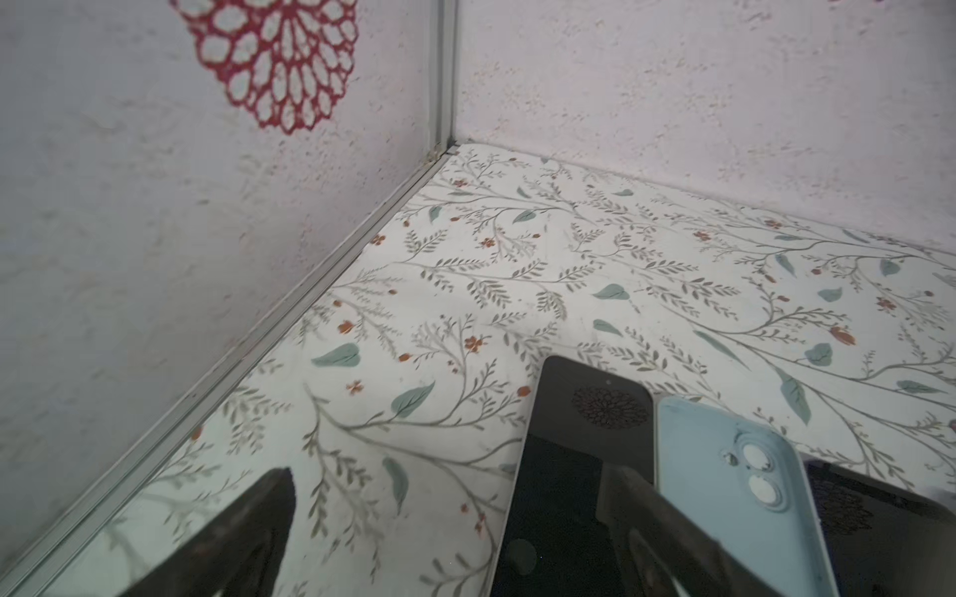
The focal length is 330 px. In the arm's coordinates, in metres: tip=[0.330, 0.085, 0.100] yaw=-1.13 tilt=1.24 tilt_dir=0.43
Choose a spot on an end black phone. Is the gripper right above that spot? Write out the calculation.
End black phone: at (558, 490)
Going straight down, the gripper lands at: (450, 551)
Gap right in the image ≈ 0.056 m
Gap up in the image ≈ 0.023 m
Image right, in the arm's axes = (cos(yaw), sin(yaw)) = (cos(-1.13), sin(-1.13)) = (0.427, -0.904)
Image up, in the arm's axes = (-sin(yaw), cos(yaw)) = (0.904, 0.427)
Move = gap right * image right + gap up * image up = 0.056 * (0.427, -0.904) + 0.023 * (0.904, 0.427) = (0.045, -0.041) m
Goal = tip + move = (0.330, 0.085) + (0.045, -0.041) = (0.375, 0.044) m
Length of the move = sqrt(0.045^2 + (-0.041)^2) = 0.061 m
Lined up (within 0.02 m)? 0.061 >= 0.02, so no
